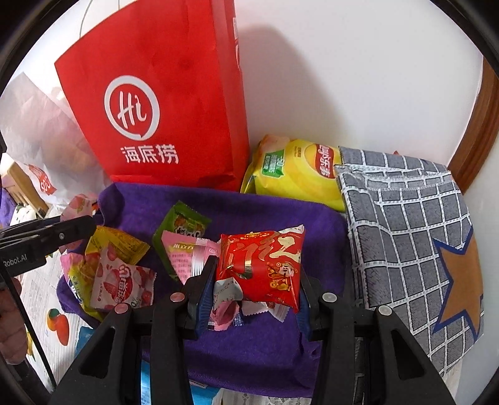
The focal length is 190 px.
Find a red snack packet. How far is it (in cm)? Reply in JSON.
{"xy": [259, 264], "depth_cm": 8.8}
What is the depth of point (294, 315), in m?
0.169
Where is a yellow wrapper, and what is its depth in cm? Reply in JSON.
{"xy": [130, 249], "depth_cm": 19.8}
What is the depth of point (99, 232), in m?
0.172
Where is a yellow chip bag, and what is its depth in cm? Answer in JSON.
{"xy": [286, 168], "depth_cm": 23.9}
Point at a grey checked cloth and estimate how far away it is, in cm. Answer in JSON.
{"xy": [402, 203], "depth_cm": 20.6}
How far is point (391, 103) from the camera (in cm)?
21.0
